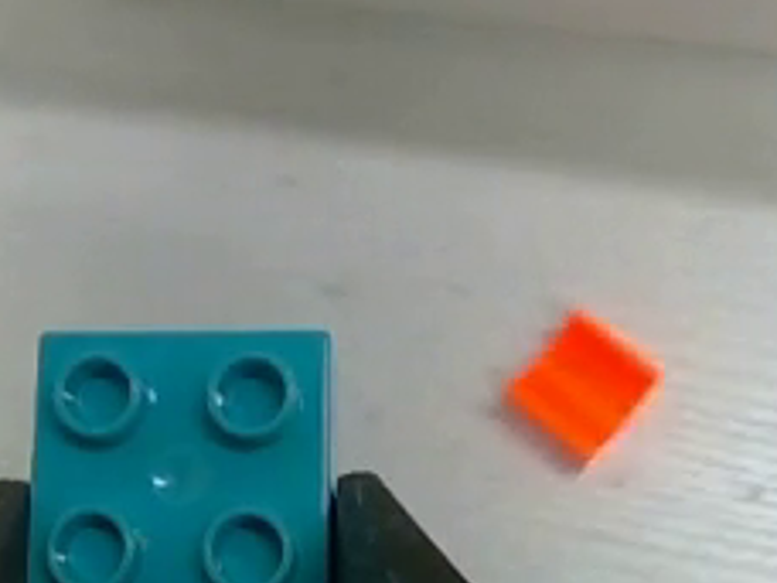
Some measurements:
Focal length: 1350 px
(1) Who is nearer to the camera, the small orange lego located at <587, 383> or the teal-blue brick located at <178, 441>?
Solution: the teal-blue brick
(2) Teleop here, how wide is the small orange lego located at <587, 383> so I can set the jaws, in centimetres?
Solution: 1.5 centimetres
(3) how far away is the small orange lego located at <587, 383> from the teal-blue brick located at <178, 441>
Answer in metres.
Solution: 0.081 metres
